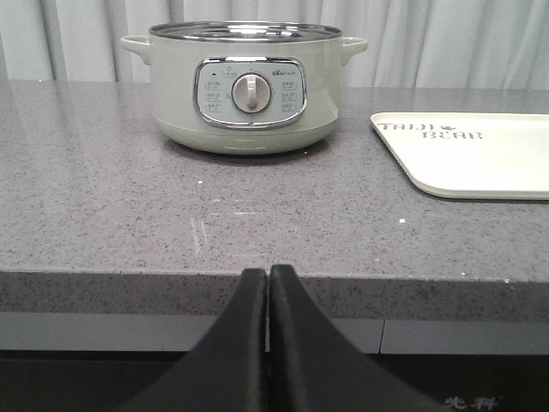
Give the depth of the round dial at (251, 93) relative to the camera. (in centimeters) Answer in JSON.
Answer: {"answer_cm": 43.0}
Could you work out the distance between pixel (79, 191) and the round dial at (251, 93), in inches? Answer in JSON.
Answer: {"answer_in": 7.7}
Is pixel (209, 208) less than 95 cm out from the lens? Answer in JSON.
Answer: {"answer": true}
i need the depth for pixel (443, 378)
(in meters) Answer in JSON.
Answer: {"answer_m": 0.362}
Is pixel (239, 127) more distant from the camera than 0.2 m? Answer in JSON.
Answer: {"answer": true}
